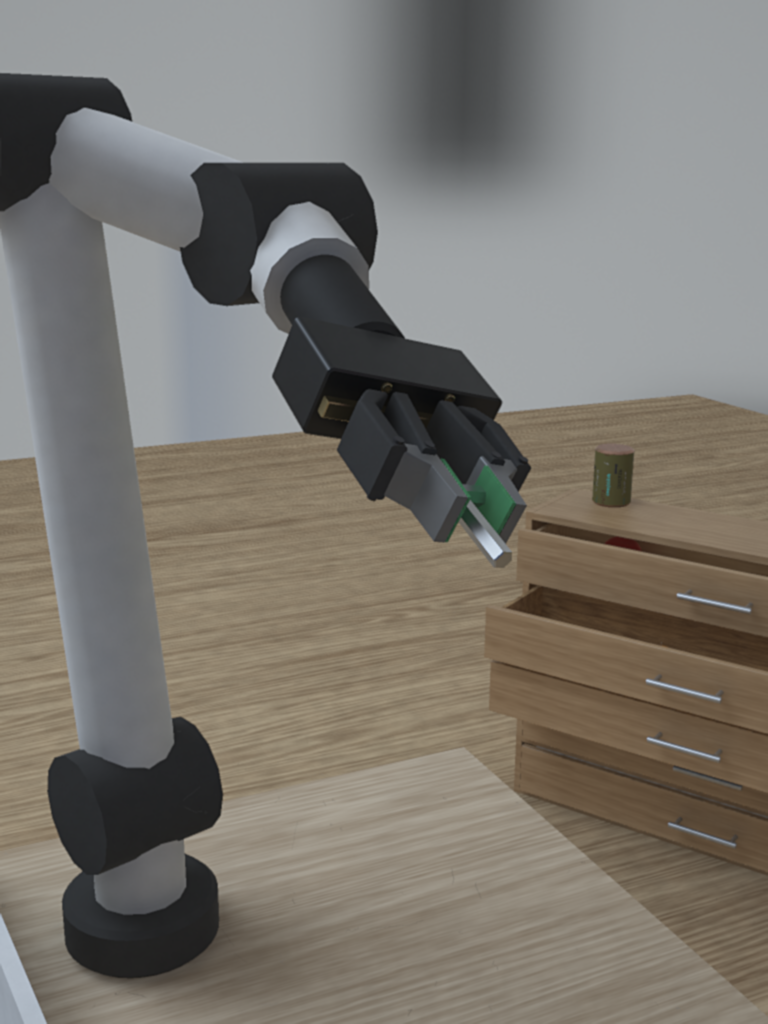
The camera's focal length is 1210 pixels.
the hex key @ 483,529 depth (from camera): 485 mm.
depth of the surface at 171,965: 774 mm.
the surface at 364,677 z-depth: 2978 mm.
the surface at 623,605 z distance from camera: 2245 mm.
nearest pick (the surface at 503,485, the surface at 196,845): The surface at 503,485.
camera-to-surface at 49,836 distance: 2281 mm.
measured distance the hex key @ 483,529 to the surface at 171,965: 441 mm.
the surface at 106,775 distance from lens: 744 mm.
